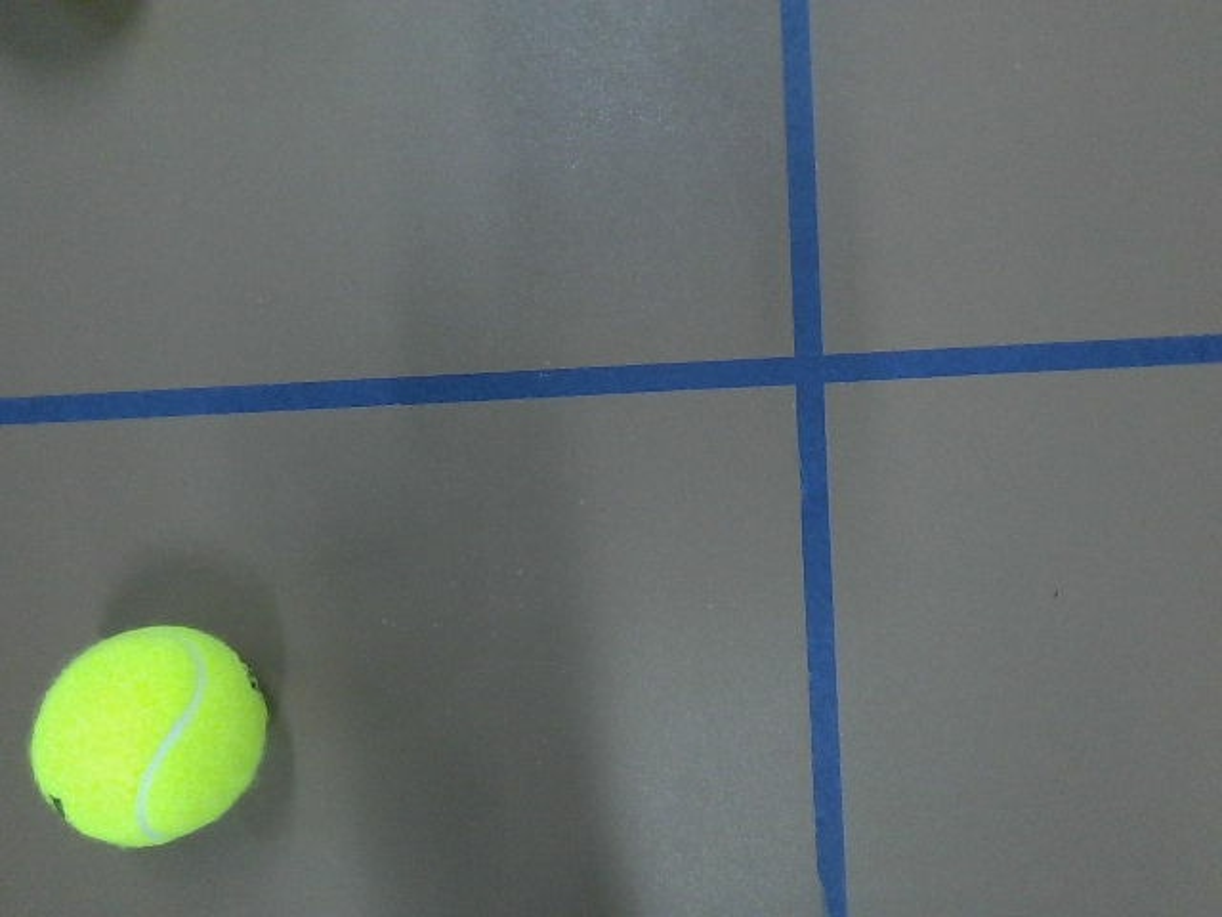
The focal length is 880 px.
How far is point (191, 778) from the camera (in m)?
0.267
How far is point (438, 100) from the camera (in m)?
0.321
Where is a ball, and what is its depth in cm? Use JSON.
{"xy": [149, 726], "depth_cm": 26.4}
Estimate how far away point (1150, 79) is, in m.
0.313
